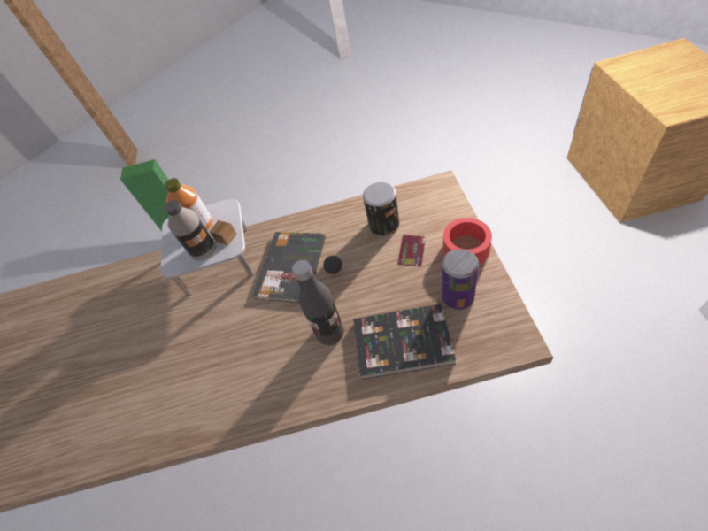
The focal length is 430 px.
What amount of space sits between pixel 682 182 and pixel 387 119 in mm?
1609

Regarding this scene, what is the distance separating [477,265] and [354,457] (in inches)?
43.30

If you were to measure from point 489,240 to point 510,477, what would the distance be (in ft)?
3.276

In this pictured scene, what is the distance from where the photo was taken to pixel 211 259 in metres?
0.934

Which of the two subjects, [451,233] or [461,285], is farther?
[451,233]

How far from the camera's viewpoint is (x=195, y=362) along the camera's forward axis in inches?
35.59

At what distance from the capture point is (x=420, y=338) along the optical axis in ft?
2.729

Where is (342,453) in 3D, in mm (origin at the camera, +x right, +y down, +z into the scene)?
(-41, 702, 1614)

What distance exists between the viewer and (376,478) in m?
1.546

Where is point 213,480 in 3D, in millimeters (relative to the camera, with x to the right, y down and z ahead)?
(-530, 810, 1633)

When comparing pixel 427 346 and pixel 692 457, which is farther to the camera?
pixel 692 457

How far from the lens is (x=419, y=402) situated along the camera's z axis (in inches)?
66.08

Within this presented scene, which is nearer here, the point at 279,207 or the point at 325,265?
the point at 325,265

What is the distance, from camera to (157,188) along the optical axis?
6.609 feet

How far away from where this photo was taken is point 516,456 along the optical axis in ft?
4.969

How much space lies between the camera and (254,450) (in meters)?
1.672

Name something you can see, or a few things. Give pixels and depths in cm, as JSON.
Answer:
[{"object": "block", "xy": [223, 233], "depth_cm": 92.6}, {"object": "book", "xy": [281, 261], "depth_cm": 101.1}, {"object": "can", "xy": [459, 278], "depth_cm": 78.2}, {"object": "card", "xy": [411, 250], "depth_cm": 98.1}]

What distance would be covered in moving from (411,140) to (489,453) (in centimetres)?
178.1
